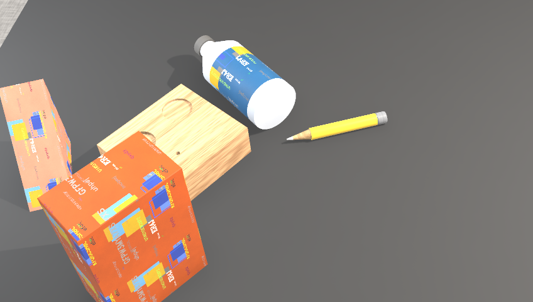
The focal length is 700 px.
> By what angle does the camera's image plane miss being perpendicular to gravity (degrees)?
About 42°.
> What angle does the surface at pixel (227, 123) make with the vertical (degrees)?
About 90°.
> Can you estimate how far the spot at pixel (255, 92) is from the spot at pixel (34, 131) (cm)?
About 27.9 centimetres.
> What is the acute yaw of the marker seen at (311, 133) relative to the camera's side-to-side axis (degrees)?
About 13°.
